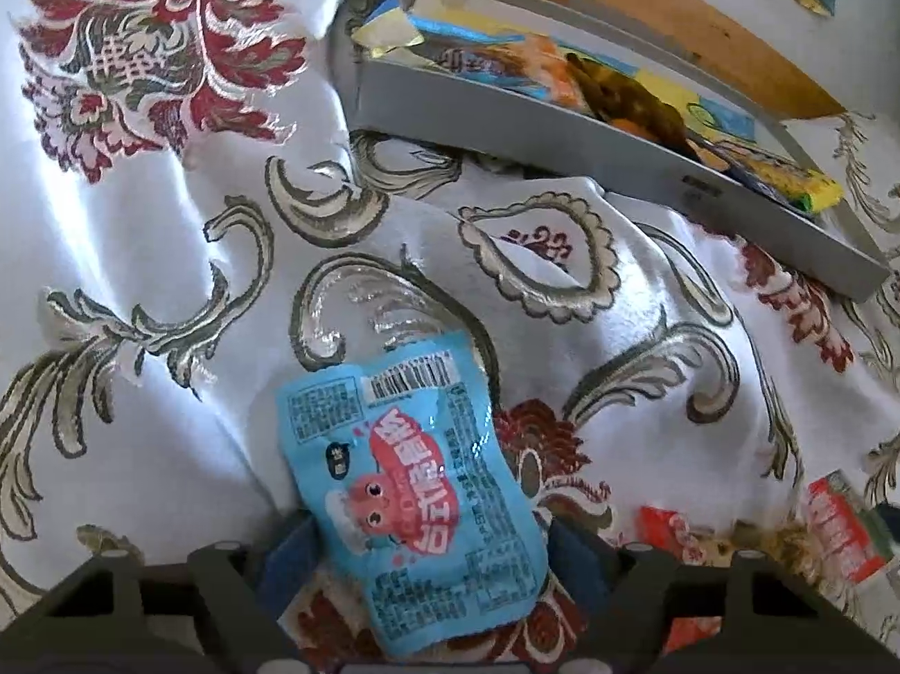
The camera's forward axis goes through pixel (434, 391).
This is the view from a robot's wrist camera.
What is the camera-relative position of the light blue snack packet, in cm, with the axes x right, y down, z forward? (-0.5, 3.0, 14.3)
